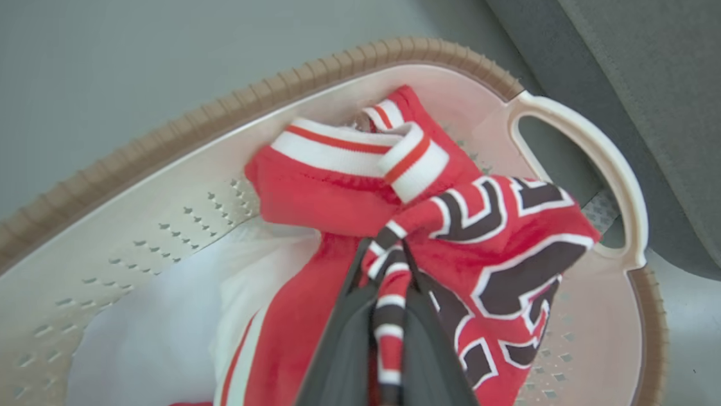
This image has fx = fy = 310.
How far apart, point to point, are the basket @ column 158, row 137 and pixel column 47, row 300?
Approx. 9.0 centimeters.
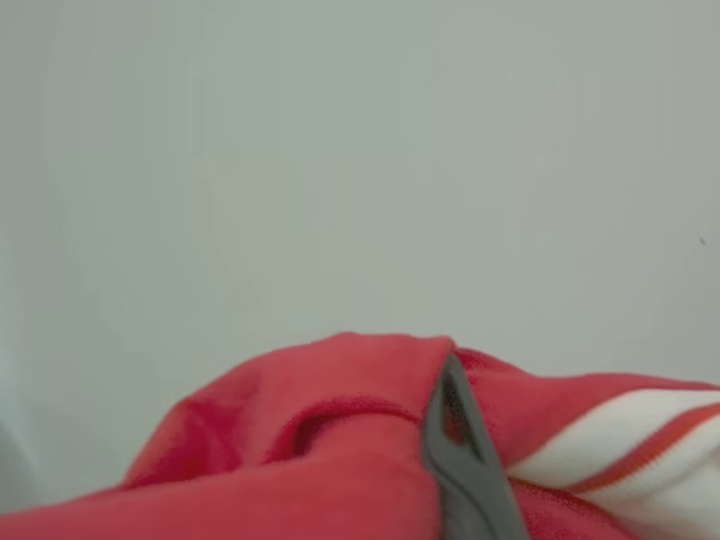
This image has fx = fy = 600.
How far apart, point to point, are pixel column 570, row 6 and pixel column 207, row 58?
Approx. 43.0 centimeters.
